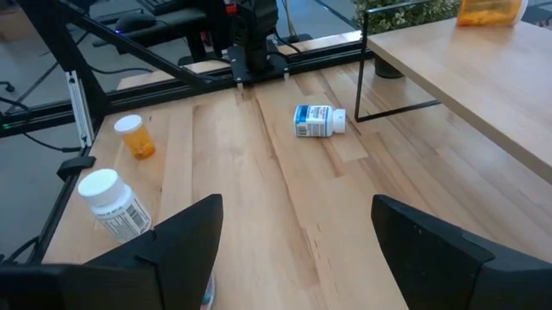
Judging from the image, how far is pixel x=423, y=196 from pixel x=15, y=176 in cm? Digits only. 69.7
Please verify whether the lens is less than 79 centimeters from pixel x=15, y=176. Yes
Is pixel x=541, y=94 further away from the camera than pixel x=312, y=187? No
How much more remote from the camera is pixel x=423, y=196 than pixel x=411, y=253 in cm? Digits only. 28.1
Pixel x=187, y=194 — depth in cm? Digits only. 41.4
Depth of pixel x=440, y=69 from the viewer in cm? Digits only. 30.8
